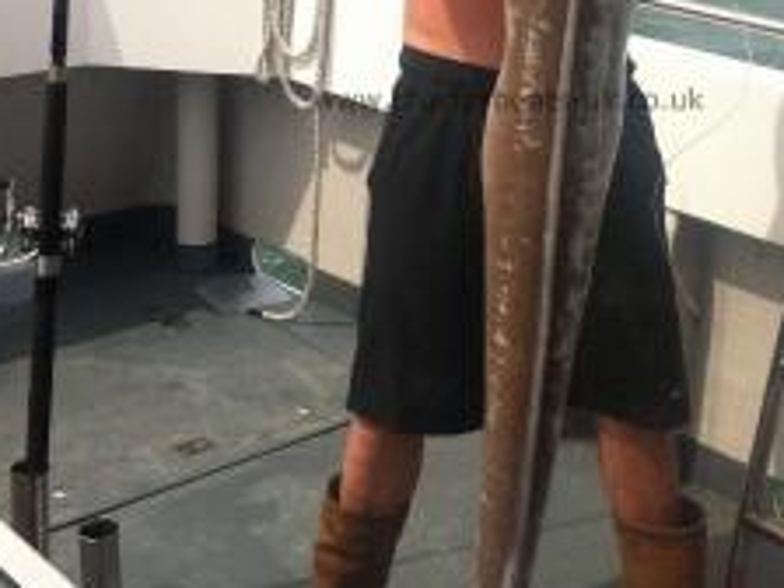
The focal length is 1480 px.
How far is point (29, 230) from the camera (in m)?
2.99
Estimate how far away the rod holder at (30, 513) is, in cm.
260.4
